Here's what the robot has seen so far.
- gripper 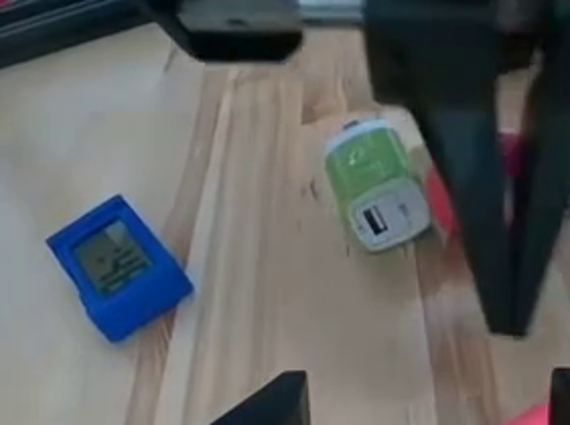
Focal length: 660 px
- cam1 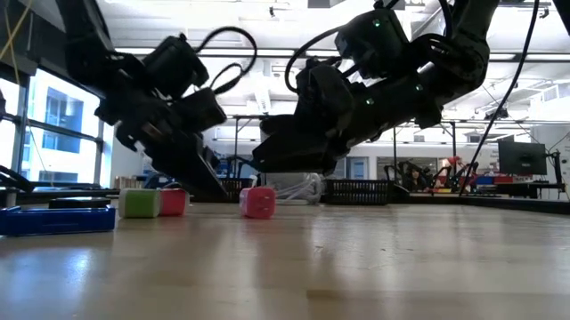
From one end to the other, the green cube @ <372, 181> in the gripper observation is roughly 4.5 centimeters.
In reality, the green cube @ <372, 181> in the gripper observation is 2.6 centimeters wide.
